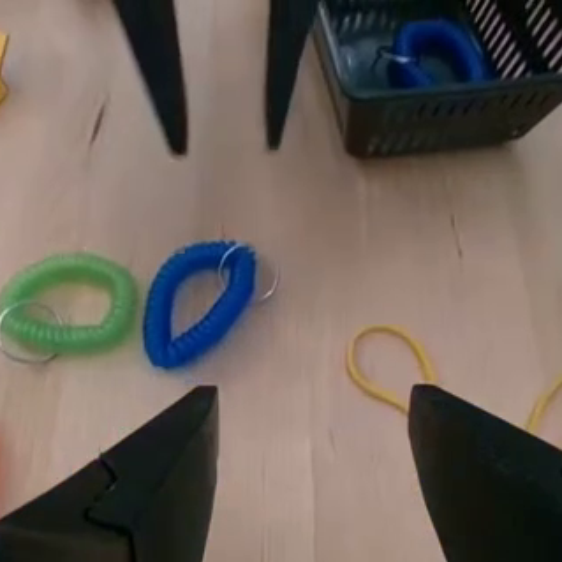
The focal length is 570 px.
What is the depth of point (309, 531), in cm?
19.6
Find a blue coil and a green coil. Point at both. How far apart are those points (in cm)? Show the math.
Blue coil: pixel (196, 258), depth ≈ 23.2 cm
Green coil: pixel (44, 335), depth ≈ 21.7 cm
Gap in the image plane ≈ 6.4 cm
Depth gap = 23.2 - 21.7 = 1.5 cm
Total distance = √(gap in the image plane² + depth gap²) = √(6.4² + 1.5²) = 6.6 cm
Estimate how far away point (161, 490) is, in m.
0.068
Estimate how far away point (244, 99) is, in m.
0.280
